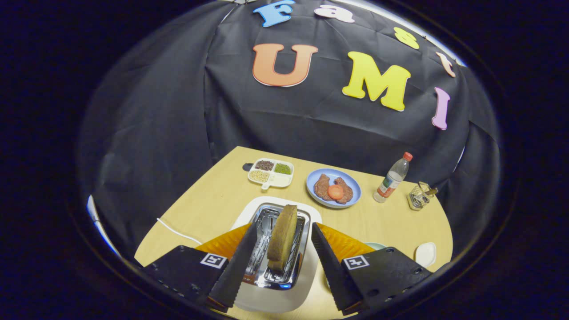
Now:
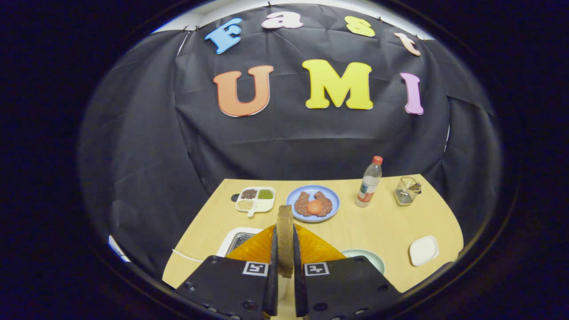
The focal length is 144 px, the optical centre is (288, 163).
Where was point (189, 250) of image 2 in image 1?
[178, 222]
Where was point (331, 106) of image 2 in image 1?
[366, 98]
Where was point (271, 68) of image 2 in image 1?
[316, 49]
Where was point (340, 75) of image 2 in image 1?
[381, 73]
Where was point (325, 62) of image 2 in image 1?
[370, 57]
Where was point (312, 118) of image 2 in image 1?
[345, 104]
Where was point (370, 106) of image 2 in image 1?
[401, 108]
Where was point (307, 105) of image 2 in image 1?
[344, 91]
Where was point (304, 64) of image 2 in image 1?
[349, 53]
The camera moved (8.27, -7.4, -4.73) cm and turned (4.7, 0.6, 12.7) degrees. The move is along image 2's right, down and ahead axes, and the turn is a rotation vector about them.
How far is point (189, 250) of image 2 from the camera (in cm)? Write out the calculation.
Same point in image 1: (178, 222)
Lens distortion: too large to triangulate
Depth ≈ 29.7 cm
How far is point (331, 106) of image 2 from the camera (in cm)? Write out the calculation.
Same point in image 1: (366, 98)
Lens distortion: too large to triangulate
Depth ≈ 63.9 cm
